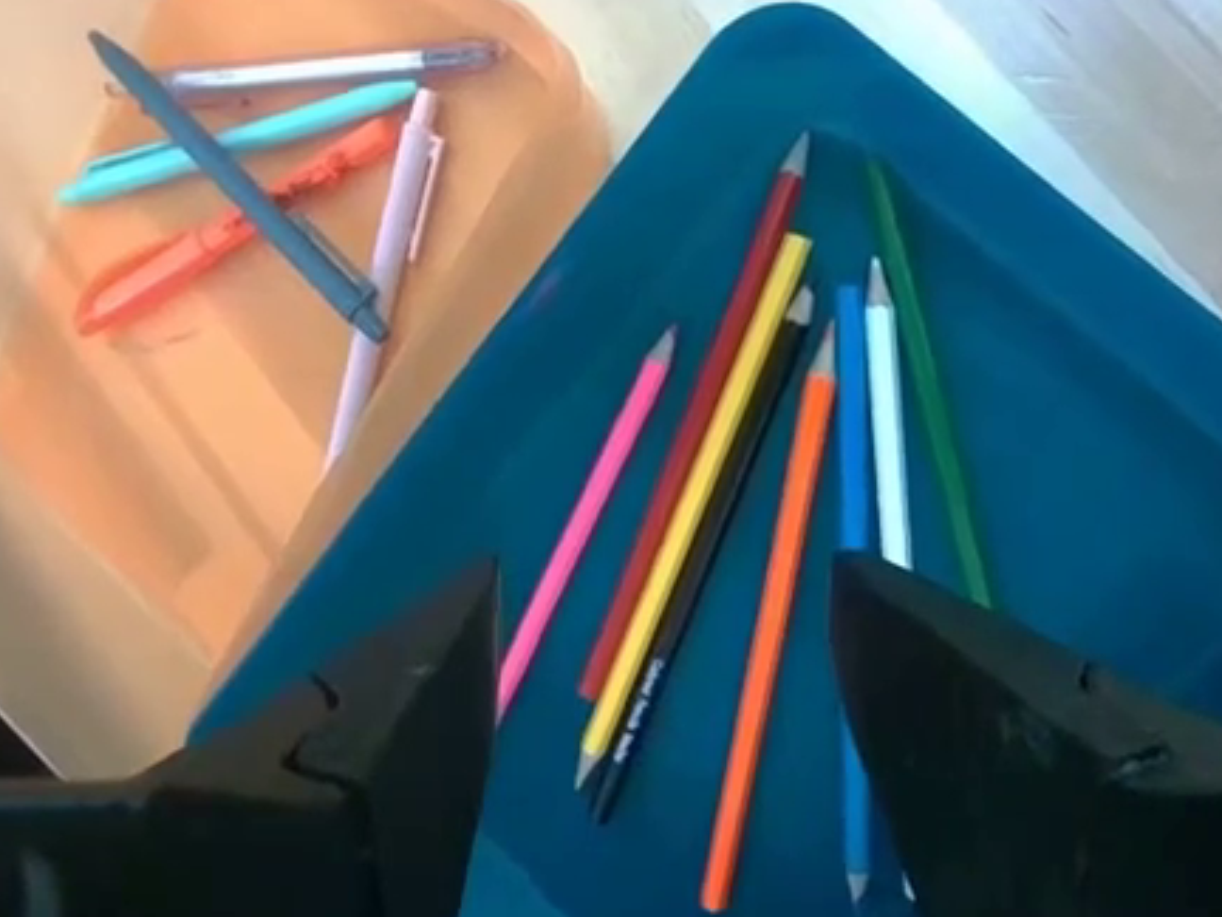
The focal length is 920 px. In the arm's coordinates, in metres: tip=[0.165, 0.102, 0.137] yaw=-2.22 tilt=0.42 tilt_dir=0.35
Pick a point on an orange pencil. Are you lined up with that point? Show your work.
Orange pencil: pixel (821, 380)
Where the gripper would land: (805, 427)
Gap right in the image ≈ 0.003 m
Gap up in the image ≈ 0.012 m
Image right, in the arm's axes = (cos(yaw), sin(yaw)) = (cos(-2.22), sin(-2.22)) = (-0.605, -0.797)
Image up, in the arm's axes = (-sin(yaw), cos(yaw)) = (0.797, -0.605)
Move = gap right × image right + gap up × image up = 0.003 × (-0.605, -0.797) + 0.012 × (0.797, -0.605) = (0.008, -0.010) m
Goal = tip + move = (0.165, 0.102) + (0.008, -0.010) = (0.173, 0.092) m
Distance to move = √(0.008² + (-0.010)²) = 0.013 m
Lined up (within 0.02 m)? 0.013 < 0.02, so yes
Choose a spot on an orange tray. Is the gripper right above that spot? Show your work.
Orange tray: pixel (60, 482)
Where the gripper would land: (805, 427)
Gap right in the image ≈ -0.275 m
Gap up in the image ≈ -0.036 m
Image right, in the arm's axes = (cos(yaw), sin(yaw)) = (cos(-2.22), sin(-2.22)) = (-0.605, -0.797)
Image up, in the arm's axes = (-sin(yaw), cos(yaw)) = (0.797, -0.605)
Move = gap right × image right + gap up × image up = -0.275 × (-0.605, -0.797) + (-0.036) × (0.797, -0.605) = (0.138, 0.241) m
Goal = tip + move = (0.165, 0.102) + (0.138, 0.241) = (0.303, 0.343) m
Distance to move = √(0.138² + 0.241²) = 0.278 m
Lined up (within 0.02 m)? 0.278 ≥ 0.02, so no
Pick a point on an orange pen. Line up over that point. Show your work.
Orange pen: pixel (131, 290)
Where the gripper would land: (805, 427)
Gap right in the image ≈ -0.231 m
Gap up in the image ≈ 0.037 m
Image right, in the arm's axes = (cos(yaw), sin(yaw)) = (cos(-2.22), sin(-2.22)) = (-0.605, -0.797)
Image up, in the arm's axes = (-sin(yaw), cos(yaw)) = (0.797, -0.605)
Move = gap right × image right + gap up × image up = -0.231 × (-0.605, -0.797) + 0.037 × (0.797, -0.605) = (0.169, 0.162) m
Goal = tip + move = (0.165, 0.102) + (0.169, 0.162) = (0.334, 0.264) m
Distance to move = √(0.169² + 0.162²) = 0.234 m
Lined up already (within 0.02 m)? 0.234 ≥ 0.02, so no
